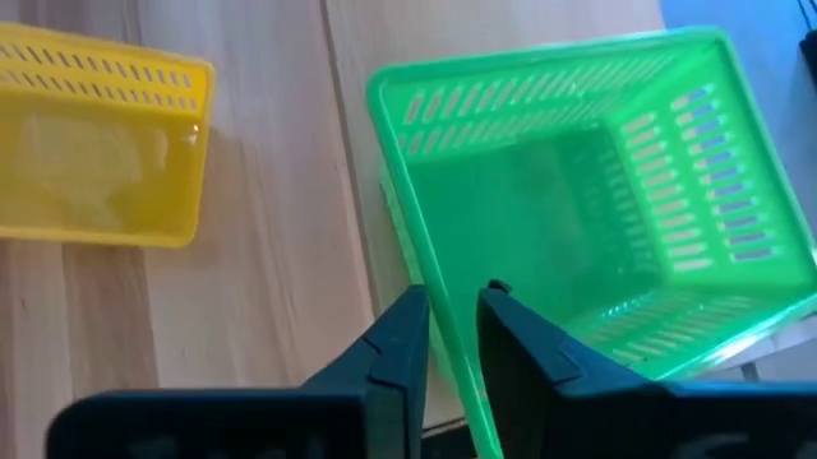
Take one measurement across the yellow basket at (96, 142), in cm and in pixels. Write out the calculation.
True size ≈ 11.8 cm
Opposite edges: (94, 242), (107, 41)
Size in the image = √((107 − 94)² + (242 − 41)²) = 201 px
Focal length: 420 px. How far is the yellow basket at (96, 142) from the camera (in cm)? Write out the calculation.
Distance from the camera = focal length × true size ÷ size in the image = 420 × 11.8 ÷ 201 = 24.7 cm
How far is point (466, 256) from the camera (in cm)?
31.0
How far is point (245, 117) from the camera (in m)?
0.305
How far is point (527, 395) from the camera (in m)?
0.072
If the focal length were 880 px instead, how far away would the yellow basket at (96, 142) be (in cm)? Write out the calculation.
Distance from the camera = focal length × true size ÷ size in the image = 880 × 11.8 ÷ 201 = 51.7 cm
